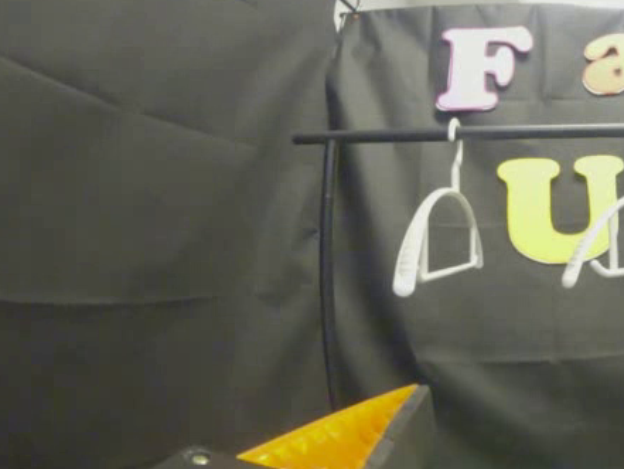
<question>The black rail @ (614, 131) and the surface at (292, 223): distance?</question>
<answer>~95.0 centimetres</answer>
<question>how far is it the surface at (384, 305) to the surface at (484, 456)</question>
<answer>~52.5 centimetres</answer>
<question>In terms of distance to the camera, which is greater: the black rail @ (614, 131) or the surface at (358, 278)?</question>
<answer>the surface at (358, 278)</answer>
